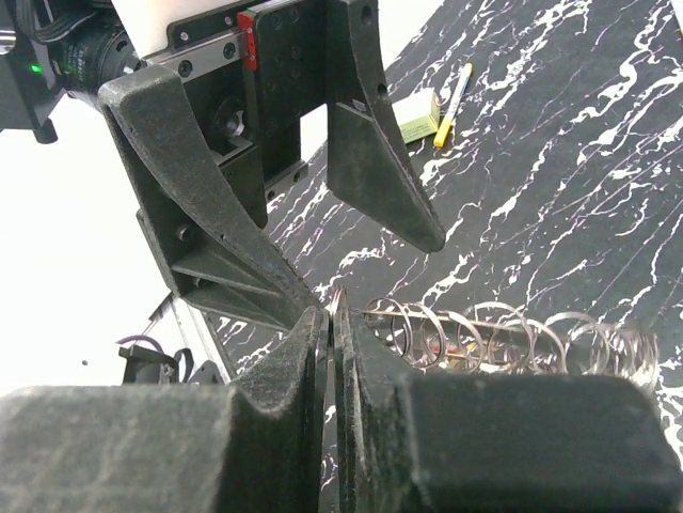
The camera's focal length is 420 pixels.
| the spot at [95, 55] camera distance | 18.6 centimetres |
| spatial distance the spot at [48, 180] to the spot at [557, 95] | 66.6 centimetres |
| deeper of the spot at [299, 90] and the spot at [557, 95] | the spot at [557, 95] |
| which nearer the spot at [599, 155] or the spot at [48, 180] | the spot at [599, 155] |
| d(the spot at [435, 392], the spot at [95, 55]) | 21.6 centimetres |
